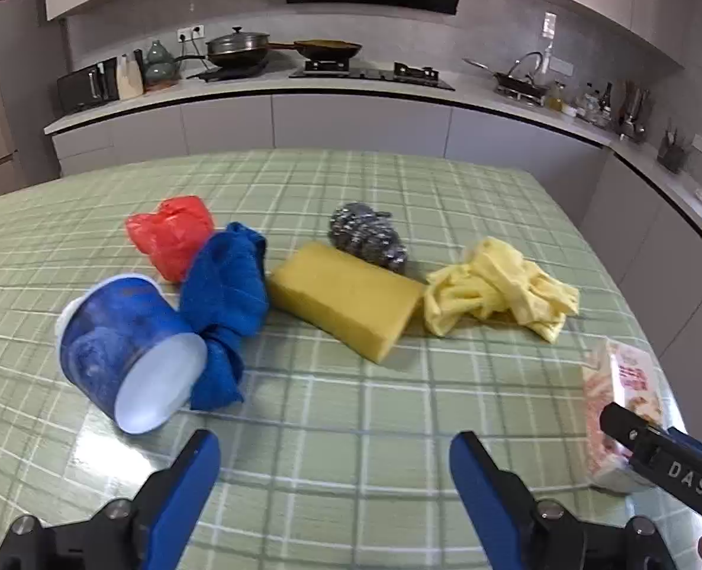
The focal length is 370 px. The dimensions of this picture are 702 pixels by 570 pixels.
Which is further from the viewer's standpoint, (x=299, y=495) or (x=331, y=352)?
(x=331, y=352)

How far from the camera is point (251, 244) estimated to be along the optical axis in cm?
24.6

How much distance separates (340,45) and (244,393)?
1.746 meters

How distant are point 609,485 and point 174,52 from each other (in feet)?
7.850

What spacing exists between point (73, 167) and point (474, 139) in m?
2.090

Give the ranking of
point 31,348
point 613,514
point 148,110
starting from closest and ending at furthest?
1. point 613,514
2. point 31,348
3. point 148,110

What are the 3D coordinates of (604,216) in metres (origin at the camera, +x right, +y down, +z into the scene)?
(1.278, -0.399, 1.483)

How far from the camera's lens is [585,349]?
251 mm

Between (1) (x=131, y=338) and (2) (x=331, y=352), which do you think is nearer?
(1) (x=131, y=338)

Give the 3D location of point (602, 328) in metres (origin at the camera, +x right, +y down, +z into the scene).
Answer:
(0.232, 0.030, 0.272)

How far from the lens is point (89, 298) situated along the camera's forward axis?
15.5cm

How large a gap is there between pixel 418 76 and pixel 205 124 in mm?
1004

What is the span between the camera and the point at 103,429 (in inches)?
6.87

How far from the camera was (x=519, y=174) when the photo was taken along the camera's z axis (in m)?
0.527

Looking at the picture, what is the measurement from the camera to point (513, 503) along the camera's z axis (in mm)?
70

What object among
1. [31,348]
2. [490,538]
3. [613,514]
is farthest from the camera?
[31,348]

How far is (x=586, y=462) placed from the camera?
0.177 m

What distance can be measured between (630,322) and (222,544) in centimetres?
38.9

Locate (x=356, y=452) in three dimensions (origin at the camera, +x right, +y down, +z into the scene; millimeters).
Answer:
(4, 91, 182)

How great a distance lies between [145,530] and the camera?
0.184 feet

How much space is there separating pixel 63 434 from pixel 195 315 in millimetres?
126

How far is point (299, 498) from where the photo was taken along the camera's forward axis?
0.523 feet

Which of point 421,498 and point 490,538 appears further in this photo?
point 421,498
